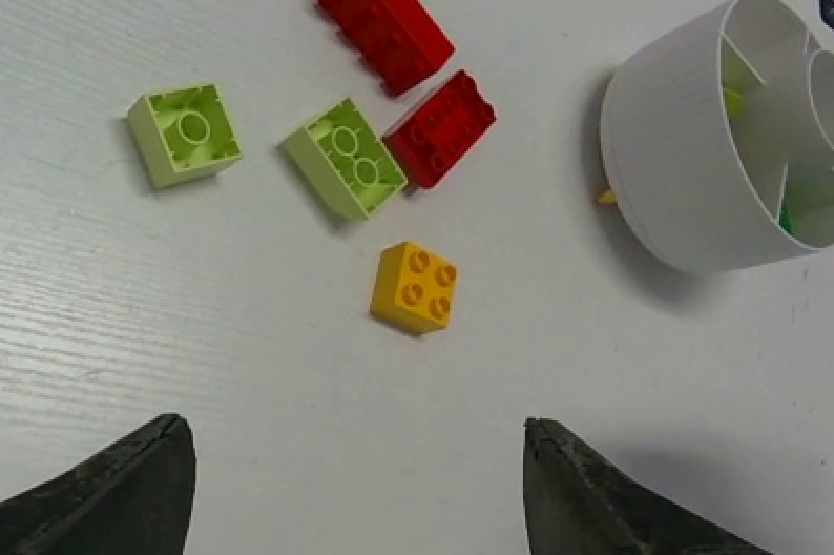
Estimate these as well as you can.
(1) To put the yellow-green lego seen at (179, 127) where the yellow-orange lego seen at (417, 282) is, should it go right or left in the photo?
Solution: Right
(2) To reach the yellow-orange lego seen at (417, 282), which vertical direction in the picture must the yellow-green lego seen at (179, 127) travel?
Solution: Down
(3) Is the yellow-orange lego seen at (417, 282) too wide to fit between the fingers when they open to 0.02m? (Y/N)
Solution: Y
(4) Check this for me: is the yellow-green lego seen at (179, 127) wider than 0.02m? (Y/N)
Solution: Y
